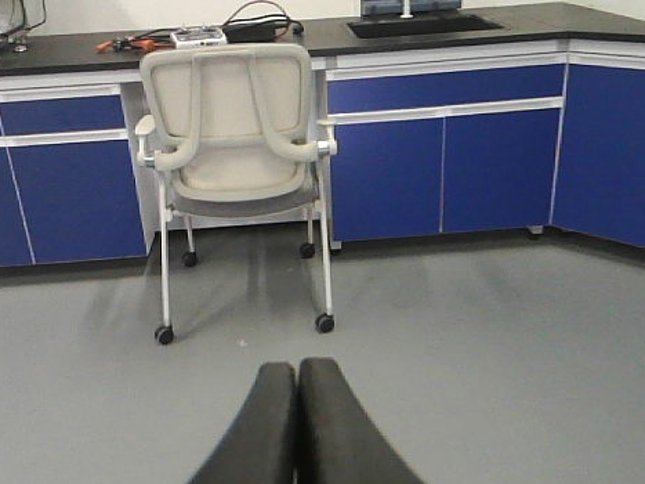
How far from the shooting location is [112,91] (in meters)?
2.126

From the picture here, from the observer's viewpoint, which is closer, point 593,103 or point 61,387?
point 61,387

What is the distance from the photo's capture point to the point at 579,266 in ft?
7.621

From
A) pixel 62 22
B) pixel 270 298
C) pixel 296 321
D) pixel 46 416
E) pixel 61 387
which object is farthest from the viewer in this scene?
pixel 62 22

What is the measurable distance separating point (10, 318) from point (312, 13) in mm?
1590

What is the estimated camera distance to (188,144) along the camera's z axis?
174.0cm

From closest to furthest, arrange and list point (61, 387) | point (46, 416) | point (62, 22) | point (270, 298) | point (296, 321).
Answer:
point (46, 416)
point (61, 387)
point (296, 321)
point (270, 298)
point (62, 22)

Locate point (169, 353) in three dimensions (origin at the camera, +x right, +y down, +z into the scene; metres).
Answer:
(-0.448, 0.324, 1.969)

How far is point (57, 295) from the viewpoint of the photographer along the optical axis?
230.4cm

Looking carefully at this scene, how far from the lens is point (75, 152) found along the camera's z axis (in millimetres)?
2216

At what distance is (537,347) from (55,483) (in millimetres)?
1281

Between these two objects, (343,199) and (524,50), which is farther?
(343,199)

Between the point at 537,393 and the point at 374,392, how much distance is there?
403 mm

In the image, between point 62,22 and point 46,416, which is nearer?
point 46,416

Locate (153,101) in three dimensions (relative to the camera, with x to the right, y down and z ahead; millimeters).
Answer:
(-426, -354, 1697)

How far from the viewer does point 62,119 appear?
2143 mm

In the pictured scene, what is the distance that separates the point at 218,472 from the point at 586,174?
1791 millimetres

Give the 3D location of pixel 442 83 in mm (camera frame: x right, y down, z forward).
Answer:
(386, -512, 2209)

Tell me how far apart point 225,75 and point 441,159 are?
940mm

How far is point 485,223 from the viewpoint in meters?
2.444

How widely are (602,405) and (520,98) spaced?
1.034 meters

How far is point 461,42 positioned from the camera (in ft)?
7.157

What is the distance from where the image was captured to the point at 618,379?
1.766 meters
